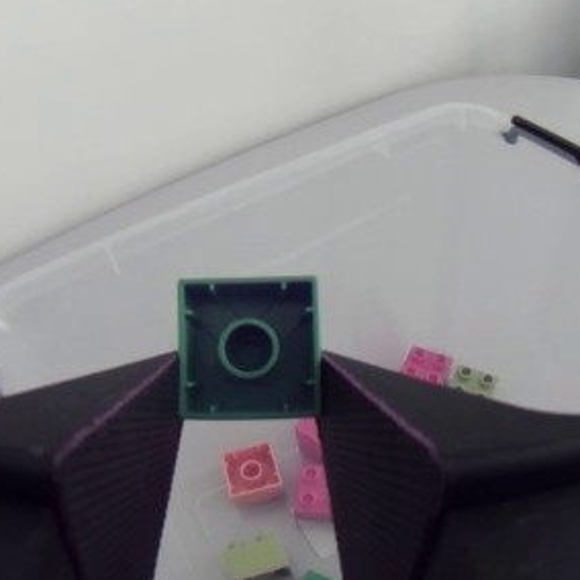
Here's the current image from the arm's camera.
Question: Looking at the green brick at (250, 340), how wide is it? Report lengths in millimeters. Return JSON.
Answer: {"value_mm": 31}

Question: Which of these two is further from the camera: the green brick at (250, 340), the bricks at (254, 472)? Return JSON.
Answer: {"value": "bricks"}

